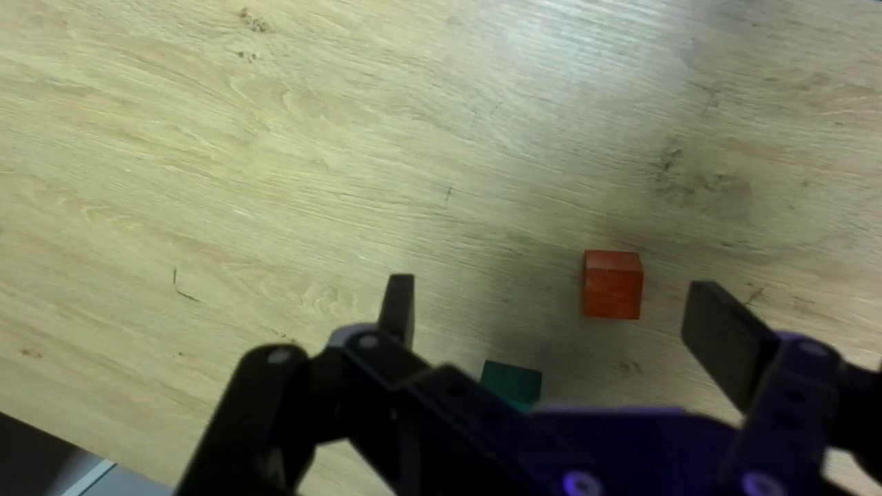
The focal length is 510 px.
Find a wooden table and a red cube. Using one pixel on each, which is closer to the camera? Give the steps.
Wooden table: at (207, 173), depth ≈ 44.7 cm
Red cube: at (612, 286), depth ≈ 35.3 cm
Depths: 35.3 < 44.7
Answer: red cube
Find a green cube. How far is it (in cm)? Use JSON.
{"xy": [513, 381], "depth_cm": 41.4}
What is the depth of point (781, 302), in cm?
37.0
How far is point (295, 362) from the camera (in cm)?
10.7
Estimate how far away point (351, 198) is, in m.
0.42
